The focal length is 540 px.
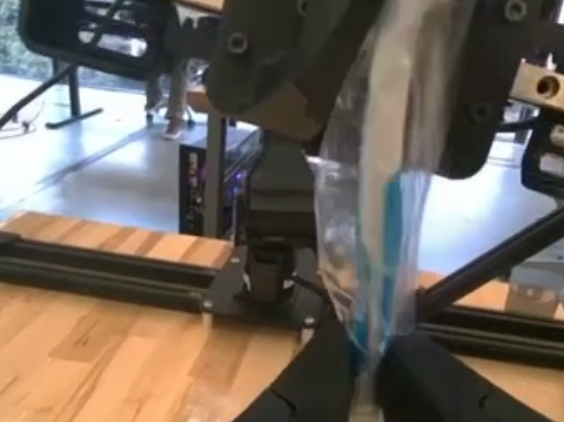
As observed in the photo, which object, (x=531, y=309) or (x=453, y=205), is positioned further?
(x=453, y=205)

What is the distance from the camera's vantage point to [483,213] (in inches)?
120.15

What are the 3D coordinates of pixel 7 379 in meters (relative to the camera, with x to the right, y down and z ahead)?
(-0.235, 0.146, 0.468)

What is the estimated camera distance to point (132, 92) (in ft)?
15.34

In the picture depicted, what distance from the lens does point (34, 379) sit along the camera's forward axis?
1.542 ft

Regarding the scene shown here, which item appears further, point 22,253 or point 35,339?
point 22,253

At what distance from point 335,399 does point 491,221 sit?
10.196 feet

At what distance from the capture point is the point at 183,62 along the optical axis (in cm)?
17.6

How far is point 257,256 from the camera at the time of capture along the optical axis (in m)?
0.55

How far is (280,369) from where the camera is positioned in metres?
0.50

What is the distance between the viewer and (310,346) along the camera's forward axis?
0.09 meters

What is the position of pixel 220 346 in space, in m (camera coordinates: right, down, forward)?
(-0.060, 0.135, 0.532)

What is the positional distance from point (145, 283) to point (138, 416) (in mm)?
198

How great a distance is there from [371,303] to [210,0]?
96 mm

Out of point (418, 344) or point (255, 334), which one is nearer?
point (418, 344)

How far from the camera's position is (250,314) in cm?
55.3

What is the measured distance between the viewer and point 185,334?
21.53 inches

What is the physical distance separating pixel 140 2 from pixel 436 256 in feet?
8.12

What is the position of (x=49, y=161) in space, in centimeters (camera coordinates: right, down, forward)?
(-144.9, -30.1, 349.5)

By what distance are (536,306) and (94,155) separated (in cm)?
349.9

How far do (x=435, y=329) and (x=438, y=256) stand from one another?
2032mm

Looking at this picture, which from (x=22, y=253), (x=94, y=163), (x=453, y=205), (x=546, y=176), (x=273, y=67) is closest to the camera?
(x=273, y=67)

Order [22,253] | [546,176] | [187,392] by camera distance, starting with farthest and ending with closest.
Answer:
[22,253] > [187,392] > [546,176]
